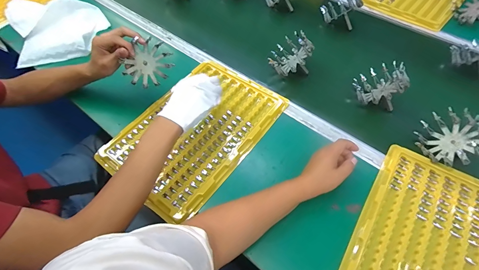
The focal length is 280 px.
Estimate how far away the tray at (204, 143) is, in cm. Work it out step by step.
Edge pixels: (252, 81), (145, 205)
Actual size: about 36.7 cm
Size in pixels = sqrt((252 - 145)^2 + (205 - 81)^2) = 164 px
Depth = focal length * actual size / size in pixels = 280 * 36.7 / 164 = 62.7 cm
